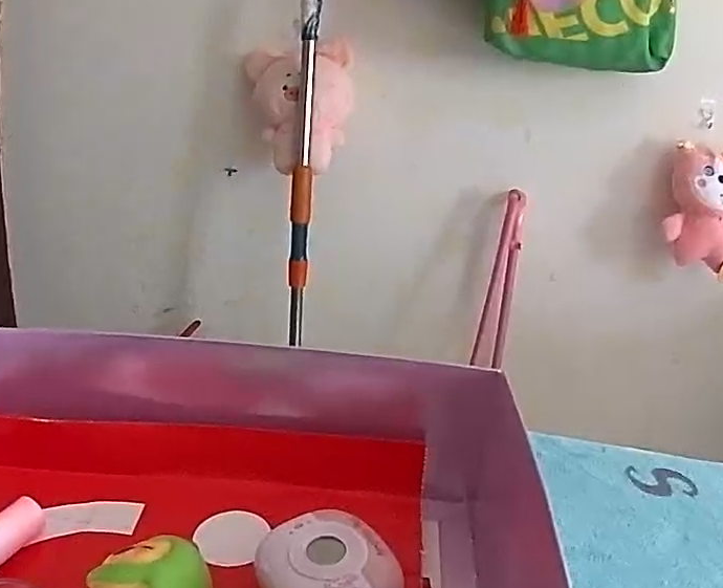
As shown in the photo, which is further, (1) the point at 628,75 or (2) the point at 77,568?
(1) the point at 628,75

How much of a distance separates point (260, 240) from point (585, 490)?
3.338ft

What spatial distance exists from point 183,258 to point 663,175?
0.95 meters

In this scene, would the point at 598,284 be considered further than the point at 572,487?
Yes

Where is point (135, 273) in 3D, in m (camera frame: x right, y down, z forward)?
(-0.469, -0.057, 1.298)

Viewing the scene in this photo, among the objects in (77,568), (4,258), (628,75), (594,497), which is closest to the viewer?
(77,568)

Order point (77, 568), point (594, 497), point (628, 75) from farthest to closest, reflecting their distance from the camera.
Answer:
point (628, 75)
point (594, 497)
point (77, 568)

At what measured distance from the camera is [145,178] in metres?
1.23

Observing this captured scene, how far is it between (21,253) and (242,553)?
1.31 m

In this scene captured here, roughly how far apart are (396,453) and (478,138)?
96.7 cm

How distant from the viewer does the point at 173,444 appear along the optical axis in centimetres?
26.4

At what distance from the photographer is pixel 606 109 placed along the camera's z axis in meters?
1.10

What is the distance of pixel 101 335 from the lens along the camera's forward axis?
262 millimetres

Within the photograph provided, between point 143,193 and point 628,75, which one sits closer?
point 628,75

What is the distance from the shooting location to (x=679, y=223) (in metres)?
1.06

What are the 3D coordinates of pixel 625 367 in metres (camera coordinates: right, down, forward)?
(0.541, 0.128, 1.237)

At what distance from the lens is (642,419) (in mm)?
1267

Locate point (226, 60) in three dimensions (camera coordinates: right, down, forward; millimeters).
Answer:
(-239, -452, 1145)

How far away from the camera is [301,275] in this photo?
1.10m

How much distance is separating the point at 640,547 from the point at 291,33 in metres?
1.08

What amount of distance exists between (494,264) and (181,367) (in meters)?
0.94

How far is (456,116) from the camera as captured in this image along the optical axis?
44.61 inches

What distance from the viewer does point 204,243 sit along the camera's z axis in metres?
1.26
